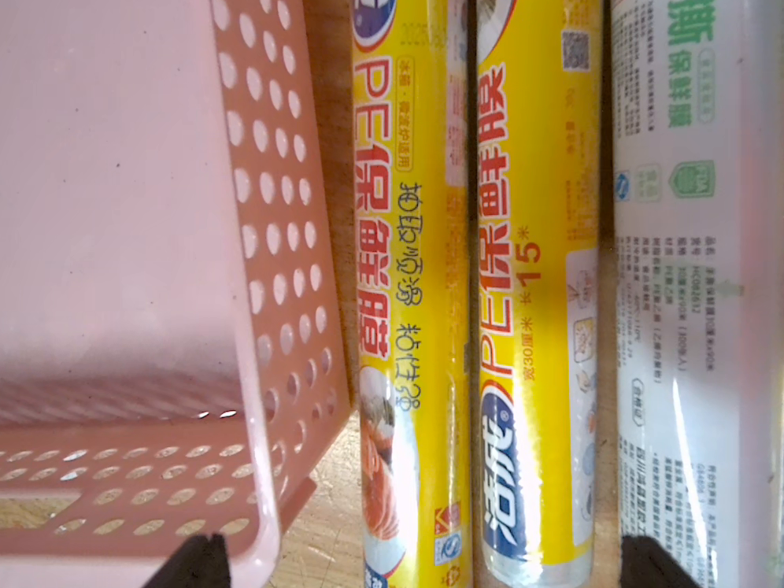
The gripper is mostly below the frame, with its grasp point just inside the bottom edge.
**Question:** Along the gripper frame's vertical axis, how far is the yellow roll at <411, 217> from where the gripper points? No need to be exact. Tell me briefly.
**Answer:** It's 1 in up.

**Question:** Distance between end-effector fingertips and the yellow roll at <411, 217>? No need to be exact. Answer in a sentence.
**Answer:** The Euclidean distance from the gripper fingertips to the yellow roll at <411, 217> is 4 in.

